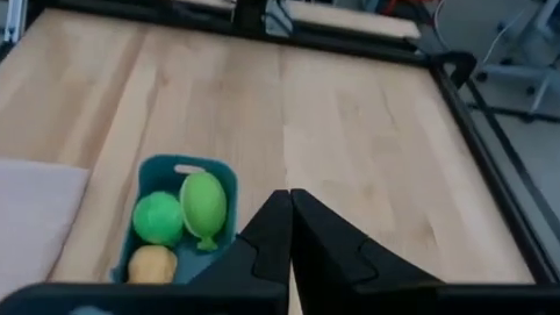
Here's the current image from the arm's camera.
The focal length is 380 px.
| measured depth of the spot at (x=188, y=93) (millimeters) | 540 |
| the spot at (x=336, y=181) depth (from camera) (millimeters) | 496 |
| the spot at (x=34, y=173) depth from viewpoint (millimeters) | 374 |
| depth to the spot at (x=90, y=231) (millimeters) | 370 |
